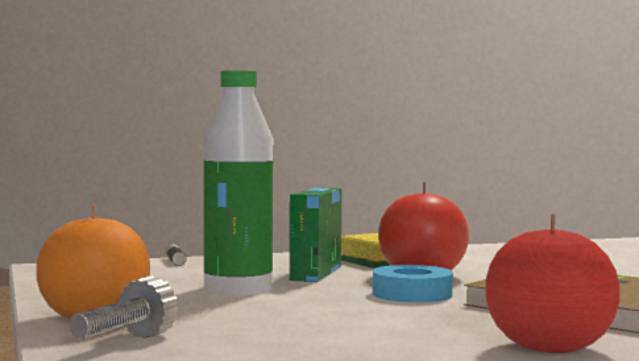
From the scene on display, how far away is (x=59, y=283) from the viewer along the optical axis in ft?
2.052

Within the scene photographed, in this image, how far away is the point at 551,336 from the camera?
1.820 ft

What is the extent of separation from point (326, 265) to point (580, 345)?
31.8cm

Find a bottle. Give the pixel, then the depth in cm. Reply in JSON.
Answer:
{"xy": [237, 193], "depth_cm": 75.0}

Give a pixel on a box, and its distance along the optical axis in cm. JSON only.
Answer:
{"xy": [315, 233], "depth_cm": 81.5}

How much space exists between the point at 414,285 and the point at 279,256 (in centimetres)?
25.9

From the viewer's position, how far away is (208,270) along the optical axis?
30.11 inches

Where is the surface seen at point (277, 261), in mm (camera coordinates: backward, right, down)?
(-931, -42, 81)

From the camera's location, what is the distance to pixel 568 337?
1.818ft

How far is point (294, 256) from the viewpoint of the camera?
2.694 ft

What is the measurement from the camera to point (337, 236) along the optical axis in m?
0.882

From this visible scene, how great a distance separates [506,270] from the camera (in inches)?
22.28

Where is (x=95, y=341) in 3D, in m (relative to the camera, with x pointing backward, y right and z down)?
(-0.602, -0.143, 0.103)

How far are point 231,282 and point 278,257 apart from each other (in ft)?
0.668

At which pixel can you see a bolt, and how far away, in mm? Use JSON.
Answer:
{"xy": [135, 311], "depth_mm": 595}

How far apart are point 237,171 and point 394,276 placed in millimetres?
150

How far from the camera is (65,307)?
2.074ft
